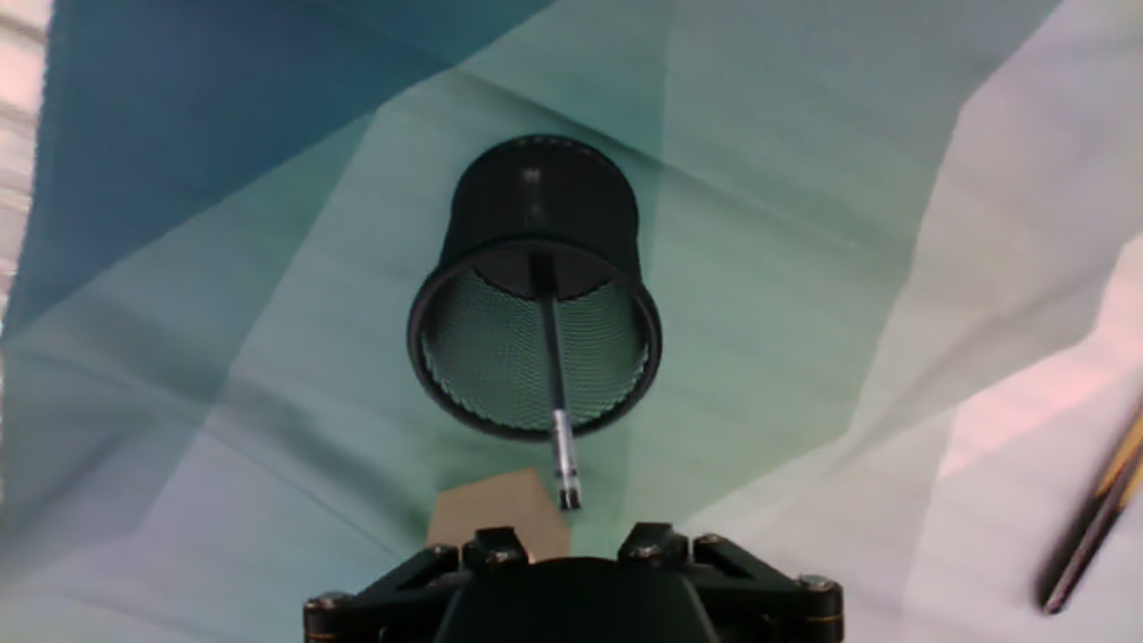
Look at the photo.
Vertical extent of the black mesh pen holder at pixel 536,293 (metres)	0.10
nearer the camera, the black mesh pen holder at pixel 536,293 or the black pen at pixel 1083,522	black mesh pen holder
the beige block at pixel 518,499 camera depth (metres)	0.44
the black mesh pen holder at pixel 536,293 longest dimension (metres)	0.11
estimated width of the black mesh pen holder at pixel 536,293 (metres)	0.08
